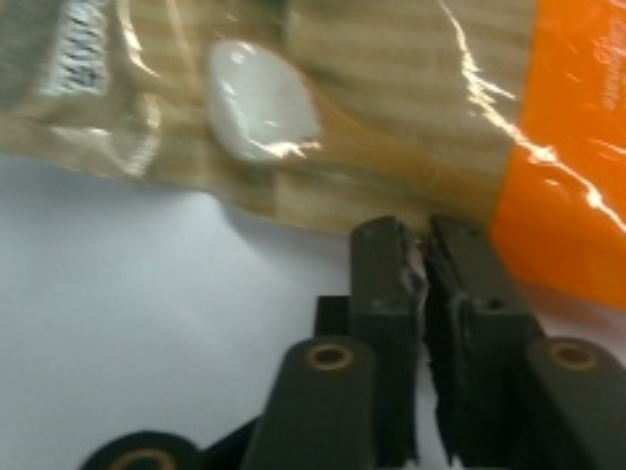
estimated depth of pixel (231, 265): 5in.
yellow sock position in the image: Not in the image.
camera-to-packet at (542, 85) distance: 4in.
